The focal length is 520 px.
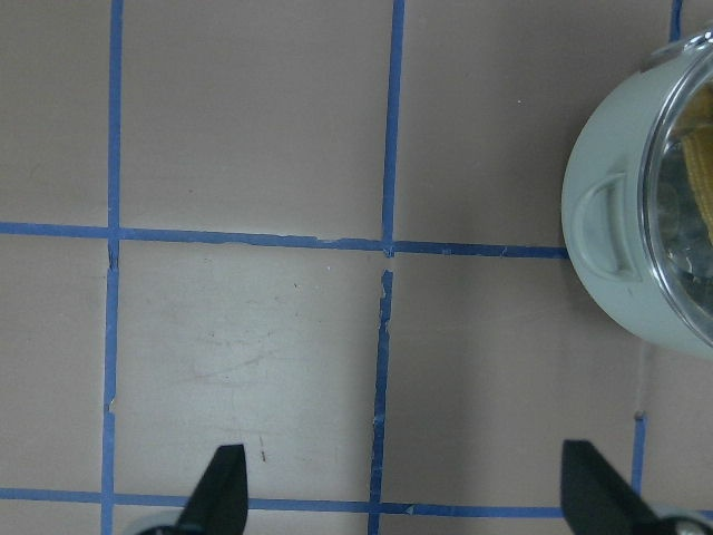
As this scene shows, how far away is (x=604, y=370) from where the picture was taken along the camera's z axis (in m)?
0.47

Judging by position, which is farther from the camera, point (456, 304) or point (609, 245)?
point (456, 304)

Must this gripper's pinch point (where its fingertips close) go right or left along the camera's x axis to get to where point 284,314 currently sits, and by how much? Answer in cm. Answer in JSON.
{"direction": "left", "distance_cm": 8.0}

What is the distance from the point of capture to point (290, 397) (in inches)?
18.13

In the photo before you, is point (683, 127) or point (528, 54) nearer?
point (683, 127)

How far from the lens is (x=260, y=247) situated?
45.2cm

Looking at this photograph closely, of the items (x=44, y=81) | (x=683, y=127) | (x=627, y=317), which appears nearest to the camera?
(x=627, y=317)

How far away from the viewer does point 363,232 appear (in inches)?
17.87

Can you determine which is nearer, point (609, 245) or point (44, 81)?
point (609, 245)

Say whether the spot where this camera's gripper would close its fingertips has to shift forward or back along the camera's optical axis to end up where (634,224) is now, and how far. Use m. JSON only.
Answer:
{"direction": "forward", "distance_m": 0.166}

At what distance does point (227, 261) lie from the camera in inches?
17.78

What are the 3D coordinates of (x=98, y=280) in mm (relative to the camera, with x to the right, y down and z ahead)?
(-230, 12, 450)

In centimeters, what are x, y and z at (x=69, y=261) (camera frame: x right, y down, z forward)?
(-25.4, -0.5, 44.8)

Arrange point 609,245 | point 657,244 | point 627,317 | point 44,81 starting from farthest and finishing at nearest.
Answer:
1. point 44,81
2. point 627,317
3. point 609,245
4. point 657,244

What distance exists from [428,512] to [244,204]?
1.059 feet

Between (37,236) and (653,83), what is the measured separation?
500 millimetres

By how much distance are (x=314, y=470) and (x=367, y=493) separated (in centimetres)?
5.2

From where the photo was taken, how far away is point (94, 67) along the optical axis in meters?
0.44

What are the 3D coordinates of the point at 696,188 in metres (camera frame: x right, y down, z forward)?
(0.274, -0.064, 0.420)

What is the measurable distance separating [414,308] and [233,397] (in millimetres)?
180

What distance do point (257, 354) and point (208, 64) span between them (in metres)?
0.26

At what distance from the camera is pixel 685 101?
326 millimetres

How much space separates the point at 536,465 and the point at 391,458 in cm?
13.3

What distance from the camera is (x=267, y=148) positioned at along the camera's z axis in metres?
0.45

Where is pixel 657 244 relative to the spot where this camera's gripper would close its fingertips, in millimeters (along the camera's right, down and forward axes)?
(176, -72, 165)

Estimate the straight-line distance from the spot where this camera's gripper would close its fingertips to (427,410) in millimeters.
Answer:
316

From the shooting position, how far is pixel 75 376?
454 mm
